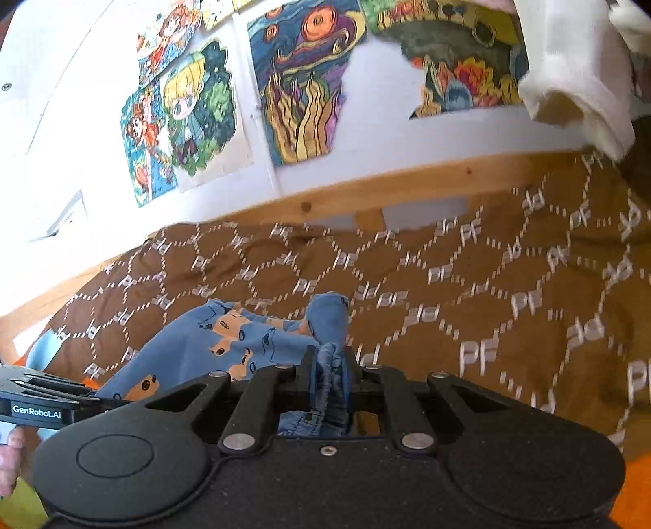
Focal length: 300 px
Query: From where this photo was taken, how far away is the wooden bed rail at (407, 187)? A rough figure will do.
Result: roughly 456 millimetres
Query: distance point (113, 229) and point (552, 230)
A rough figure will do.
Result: roughly 1288 millimetres
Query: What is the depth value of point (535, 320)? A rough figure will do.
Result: roughly 212 millimetres
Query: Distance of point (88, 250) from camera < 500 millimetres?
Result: nope
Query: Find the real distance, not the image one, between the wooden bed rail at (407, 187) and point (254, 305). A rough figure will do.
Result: roughly 295 millimetres
